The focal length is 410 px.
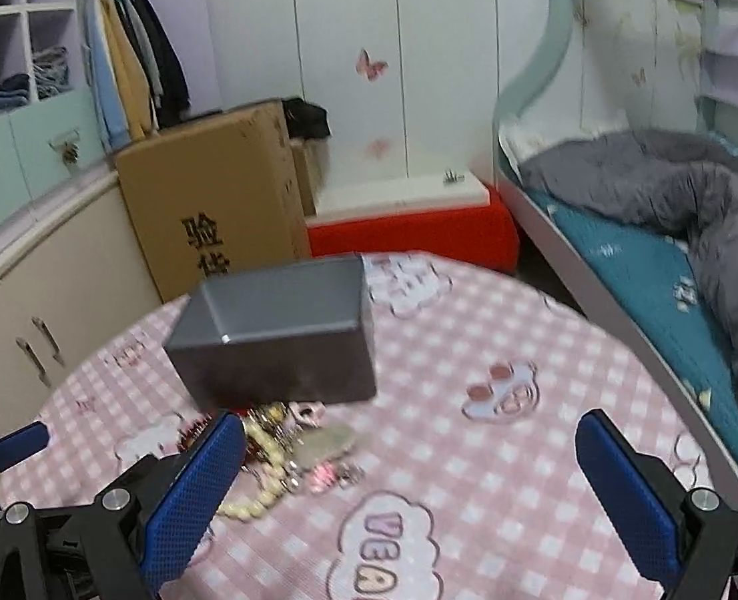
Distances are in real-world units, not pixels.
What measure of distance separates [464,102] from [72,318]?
1535mm

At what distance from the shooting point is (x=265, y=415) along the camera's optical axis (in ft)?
0.92

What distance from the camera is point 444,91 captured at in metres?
1.48

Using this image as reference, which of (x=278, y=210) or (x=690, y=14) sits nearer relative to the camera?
(x=278, y=210)

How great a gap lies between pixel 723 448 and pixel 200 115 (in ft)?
6.02

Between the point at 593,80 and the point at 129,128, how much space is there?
69.86 inches

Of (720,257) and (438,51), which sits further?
(438,51)

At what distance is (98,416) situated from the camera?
30.4 centimetres

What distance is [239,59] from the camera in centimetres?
137.3

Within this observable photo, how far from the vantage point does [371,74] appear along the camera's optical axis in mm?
1442

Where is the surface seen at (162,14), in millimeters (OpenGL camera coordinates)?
(-829, 1083, -1155)

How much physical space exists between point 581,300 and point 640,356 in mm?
303

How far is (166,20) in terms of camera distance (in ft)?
3.85

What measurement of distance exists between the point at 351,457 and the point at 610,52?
1884 millimetres

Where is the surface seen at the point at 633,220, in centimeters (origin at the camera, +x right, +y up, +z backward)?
(74.4, 22.8, -98.0)

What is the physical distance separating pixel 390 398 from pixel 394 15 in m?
1.54

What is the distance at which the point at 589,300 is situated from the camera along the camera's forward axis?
3.114 ft

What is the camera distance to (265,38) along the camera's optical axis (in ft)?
4.38

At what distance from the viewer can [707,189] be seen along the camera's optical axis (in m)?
0.74

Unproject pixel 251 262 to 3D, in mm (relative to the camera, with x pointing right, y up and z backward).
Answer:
(-325, 102, -1109)

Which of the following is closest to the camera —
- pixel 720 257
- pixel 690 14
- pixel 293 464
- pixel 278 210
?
pixel 293 464

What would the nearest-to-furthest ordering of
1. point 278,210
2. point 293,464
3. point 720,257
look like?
point 293,464, point 720,257, point 278,210

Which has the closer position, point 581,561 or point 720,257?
point 581,561
